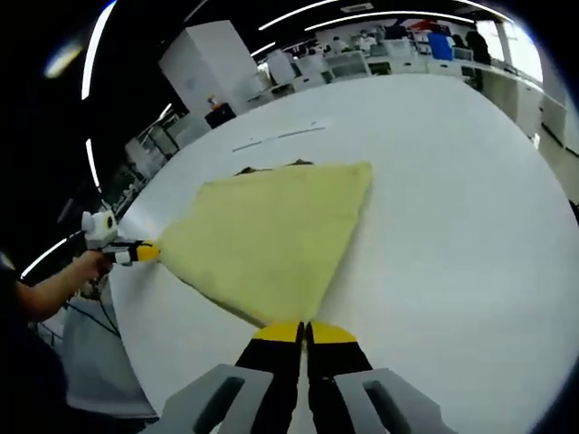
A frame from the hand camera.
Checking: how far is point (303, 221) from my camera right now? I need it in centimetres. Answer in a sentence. In this image, the depth of point (303, 221) is roughly 18.4 centimetres.
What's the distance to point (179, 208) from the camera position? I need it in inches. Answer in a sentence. Point (179, 208) appears at a camera distance of 16.4 inches.
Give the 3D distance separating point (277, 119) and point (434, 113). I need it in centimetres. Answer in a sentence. The 3D distance between point (277, 119) and point (434, 113) comes to 46.0 centimetres.
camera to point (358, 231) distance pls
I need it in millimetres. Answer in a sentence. The estimated depth of point (358, 231) from the camera is 169 millimetres.
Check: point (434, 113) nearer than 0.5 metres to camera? yes
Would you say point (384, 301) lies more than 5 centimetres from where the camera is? yes
